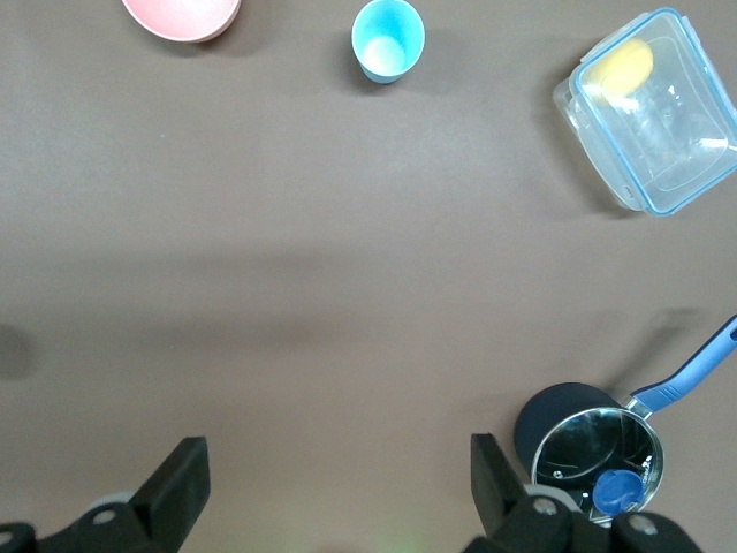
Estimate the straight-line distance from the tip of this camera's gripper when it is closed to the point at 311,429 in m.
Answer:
0.504

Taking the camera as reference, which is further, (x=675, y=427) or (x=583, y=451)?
(x=675, y=427)

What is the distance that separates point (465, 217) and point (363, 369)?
0.249m

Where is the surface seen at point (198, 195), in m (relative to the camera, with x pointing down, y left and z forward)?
(-0.107, 0.222, 0.571)

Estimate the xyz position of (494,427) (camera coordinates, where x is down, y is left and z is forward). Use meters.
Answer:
(0.217, -0.178, 0.642)

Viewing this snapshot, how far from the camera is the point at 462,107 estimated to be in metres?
0.556

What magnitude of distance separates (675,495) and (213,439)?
2.278ft

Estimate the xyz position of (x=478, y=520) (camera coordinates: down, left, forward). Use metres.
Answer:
(0.368, -0.163, 0.673)

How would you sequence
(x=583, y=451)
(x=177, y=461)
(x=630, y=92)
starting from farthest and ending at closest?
(x=583, y=451), (x=630, y=92), (x=177, y=461)

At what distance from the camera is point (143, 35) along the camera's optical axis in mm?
532

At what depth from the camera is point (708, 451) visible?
65.4 cm

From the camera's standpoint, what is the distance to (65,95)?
0.544 meters

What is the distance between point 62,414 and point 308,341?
366mm

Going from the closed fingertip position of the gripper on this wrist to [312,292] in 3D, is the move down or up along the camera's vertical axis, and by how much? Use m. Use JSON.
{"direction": "up", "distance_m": 0.041}

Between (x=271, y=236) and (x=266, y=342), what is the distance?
146 millimetres

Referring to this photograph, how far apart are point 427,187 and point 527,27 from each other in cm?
22.6

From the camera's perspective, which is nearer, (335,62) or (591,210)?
(335,62)

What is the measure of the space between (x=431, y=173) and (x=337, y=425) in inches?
14.68

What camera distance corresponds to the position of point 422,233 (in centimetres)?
58.6

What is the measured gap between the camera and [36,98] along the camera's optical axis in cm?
54.4

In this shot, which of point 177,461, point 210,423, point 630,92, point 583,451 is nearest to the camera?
point 177,461

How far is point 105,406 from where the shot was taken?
62.4cm

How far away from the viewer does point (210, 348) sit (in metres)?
0.611

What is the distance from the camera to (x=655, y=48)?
0.501 meters

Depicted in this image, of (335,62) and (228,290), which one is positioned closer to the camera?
(335,62)

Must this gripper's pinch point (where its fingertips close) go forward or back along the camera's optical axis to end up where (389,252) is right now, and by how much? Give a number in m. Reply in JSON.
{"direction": "forward", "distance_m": 0.426}

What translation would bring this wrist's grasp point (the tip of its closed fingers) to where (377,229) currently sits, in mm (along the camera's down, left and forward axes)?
(-123, -18, 420)
